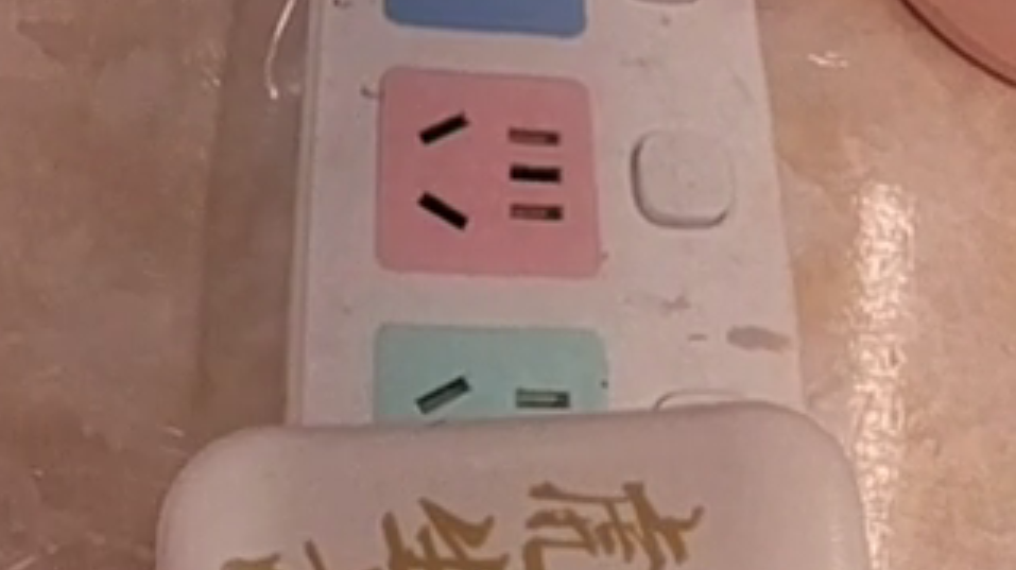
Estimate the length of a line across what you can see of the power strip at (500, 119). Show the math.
Real size ≈ 7.6 cm
Endpoints: (304, 119), (769, 119)
Apparent size = 769 - 304 = 465 px
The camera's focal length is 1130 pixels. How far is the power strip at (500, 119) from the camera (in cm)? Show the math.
Distance from the camera = focal length · real size / apparent size = 1130 · 7.6 / 465 = 18.5 cm
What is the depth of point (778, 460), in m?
0.083
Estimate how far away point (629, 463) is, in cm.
8.1
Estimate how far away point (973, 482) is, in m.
0.196
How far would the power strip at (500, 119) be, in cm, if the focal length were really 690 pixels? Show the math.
Distance from the camera = focal length · real size / apparent size = 690 · 7.6 / 465 = 11.3 cm
